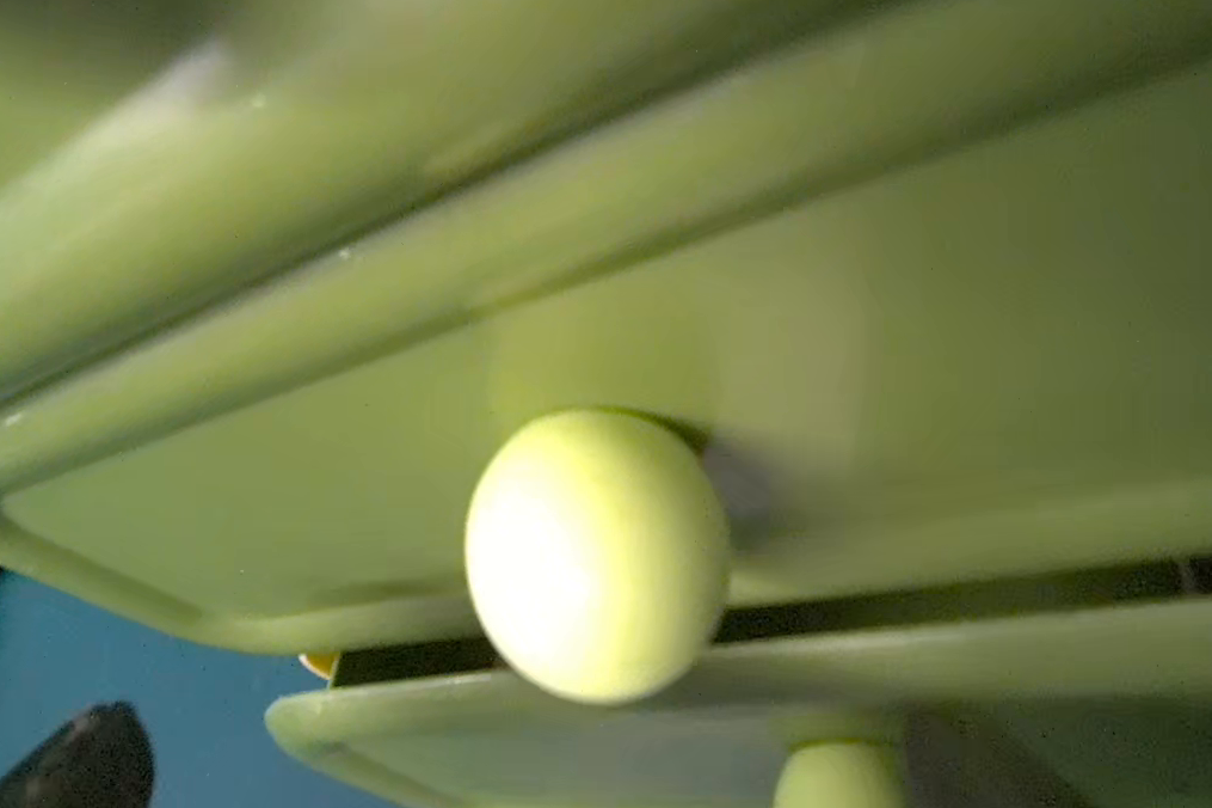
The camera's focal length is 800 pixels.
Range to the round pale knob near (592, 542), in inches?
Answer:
Close to 2.4 inches.
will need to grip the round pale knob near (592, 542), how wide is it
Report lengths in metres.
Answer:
0.022 metres or so.
